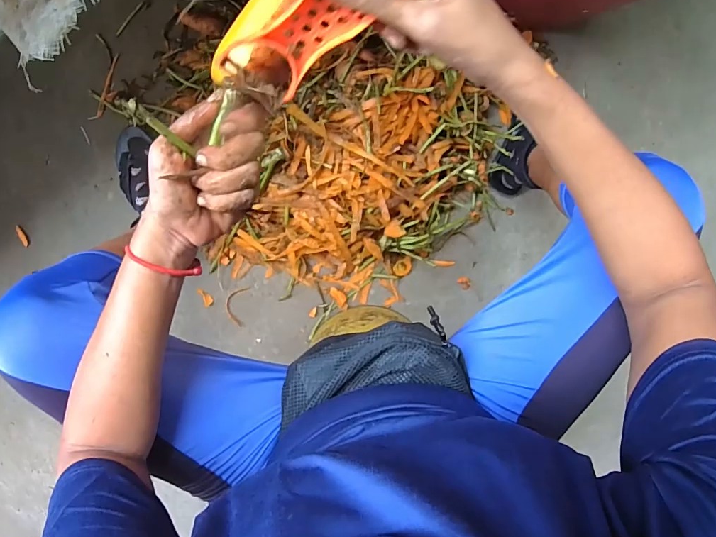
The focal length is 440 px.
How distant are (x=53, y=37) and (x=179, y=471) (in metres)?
0.535

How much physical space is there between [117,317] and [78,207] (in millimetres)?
625

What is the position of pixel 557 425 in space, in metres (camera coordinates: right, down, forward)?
(0.224, 0.166, 0.422)

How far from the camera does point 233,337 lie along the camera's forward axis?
84.9 cm

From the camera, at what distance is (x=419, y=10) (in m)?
0.215

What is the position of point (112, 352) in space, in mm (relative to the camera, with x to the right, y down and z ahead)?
(-188, 63, 294)

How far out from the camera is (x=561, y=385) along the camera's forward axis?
1.297 ft

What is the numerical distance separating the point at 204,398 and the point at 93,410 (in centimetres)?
14.1

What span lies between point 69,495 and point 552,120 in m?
0.396

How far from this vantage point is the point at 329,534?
0.653ft

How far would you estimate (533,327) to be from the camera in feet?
1.384

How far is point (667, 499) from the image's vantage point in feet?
0.465

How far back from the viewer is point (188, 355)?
0.420 meters

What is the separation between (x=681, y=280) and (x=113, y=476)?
1.398ft

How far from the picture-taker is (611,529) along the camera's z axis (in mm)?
148

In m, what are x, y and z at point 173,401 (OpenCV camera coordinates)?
(-0.179, 0.130, 0.386)

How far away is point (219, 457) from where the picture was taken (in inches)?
15.45

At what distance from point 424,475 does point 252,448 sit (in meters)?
0.254
